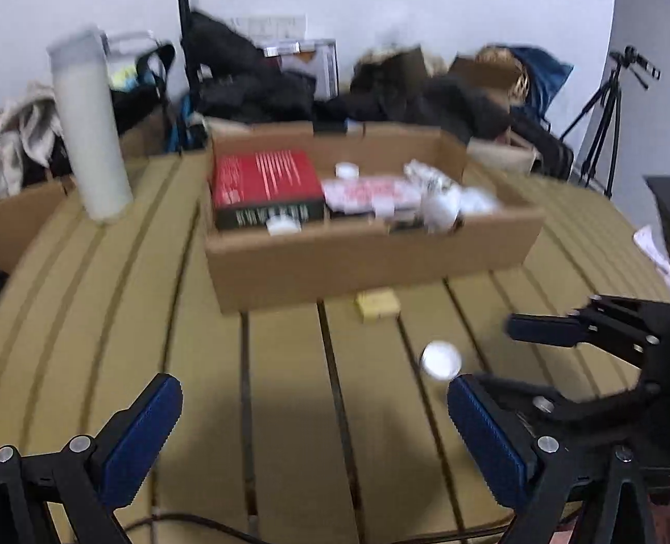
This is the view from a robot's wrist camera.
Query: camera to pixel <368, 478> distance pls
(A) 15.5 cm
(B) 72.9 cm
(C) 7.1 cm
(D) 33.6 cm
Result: A
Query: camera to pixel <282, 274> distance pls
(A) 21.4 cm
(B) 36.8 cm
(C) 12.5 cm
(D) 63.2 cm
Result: A
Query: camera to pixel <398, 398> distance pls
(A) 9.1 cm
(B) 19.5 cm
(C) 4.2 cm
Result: B
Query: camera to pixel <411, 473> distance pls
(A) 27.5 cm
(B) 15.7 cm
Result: B
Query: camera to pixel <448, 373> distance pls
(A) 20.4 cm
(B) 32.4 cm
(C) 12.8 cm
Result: A
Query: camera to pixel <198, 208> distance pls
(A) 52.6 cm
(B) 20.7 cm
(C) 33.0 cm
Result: C
